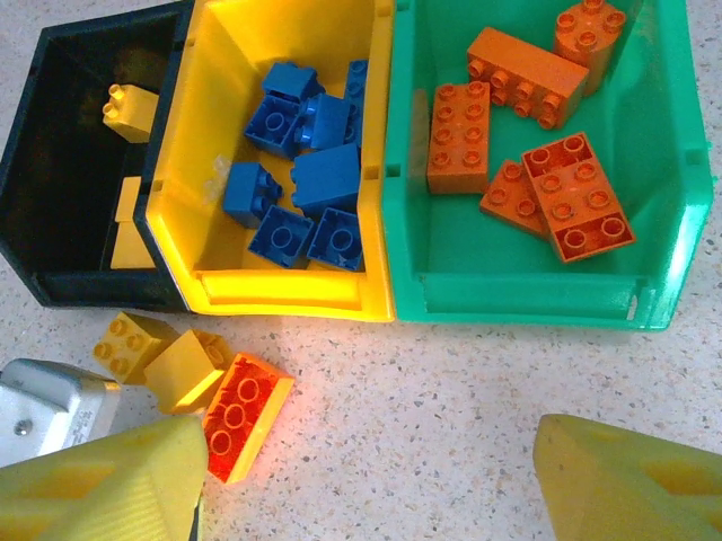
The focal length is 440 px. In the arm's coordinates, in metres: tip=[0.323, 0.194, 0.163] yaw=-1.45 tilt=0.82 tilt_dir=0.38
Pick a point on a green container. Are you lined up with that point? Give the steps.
Green container: at (640, 129)
Going straight down, the gripper lands at: (446, 427)
Error right in the picture ≈ 0.101 m
Error up in the picture ≈ 0.128 m
Picture right, in the arm's axes = (cos(yaw), sin(yaw)) = (cos(-1.45), sin(-1.45)) = (0.121, -0.993)
Picture up, in the arm's axes = (-sin(yaw), cos(yaw)) = (0.993, 0.121)
Move = error right × picture right + error up × picture up = 0.101 × (0.121, -0.993) + 0.128 × (0.993, 0.121) = (0.139, -0.085) m
Goal = tip + move = (0.323, 0.194) + (0.139, -0.085) = (0.462, 0.109) m
Distance to move = √(0.139² + (-0.085)²) = 0.163 m
Lined up (within 0.02 m)? 0.163 ≥ 0.02, so no
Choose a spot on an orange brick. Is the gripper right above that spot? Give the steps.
Orange brick: at (535, 81)
Going straight down, the gripper lands at: (446, 427)
Error right in the picture ≈ 0.062 m
Error up in the picture ≈ 0.172 m
Picture right, in the arm's axes = (cos(yaw), sin(yaw)) = (cos(-1.45), sin(-1.45)) = (0.121, -0.993)
Picture up, in the arm's axes = (-sin(yaw), cos(yaw)) = (0.993, 0.121)
Move = error right × picture right + error up × picture up = 0.062 × (0.121, -0.993) + 0.172 × (0.993, 0.121) = (0.178, -0.041) m
Goal = tip + move = (0.323, 0.194) + (0.178, -0.041) = (0.501, 0.153) m
Distance to move = √(0.178² + (-0.041)²) = 0.183 m
Lined up (within 0.02 m)? 0.183 ≥ 0.02, so no
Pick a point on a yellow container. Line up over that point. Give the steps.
Yellow container: at (237, 40)
Going straight down, the gripper lands at: (446, 427)
Error right in the picture ≈ -0.105 m
Error up in the picture ≈ 0.225 m
Picture right, in the arm's axes = (cos(yaw), sin(yaw)) = (cos(-1.45), sin(-1.45)) = (0.121, -0.993)
Picture up, in the arm's axes = (-sin(yaw), cos(yaw)) = (0.993, 0.121)
Move = error right × picture right + error up × picture up = -0.105 × (0.121, -0.993) + 0.225 × (0.993, 0.121) = (0.211, 0.131) m
Goal = tip + move = (0.323, 0.194) + (0.211, 0.131) = (0.534, 0.325) m
Distance to move = √(0.211² + 0.131²) = 0.248 m
Lined up to begin with (within 0.02 m)? 0.248 ≥ 0.02, so no
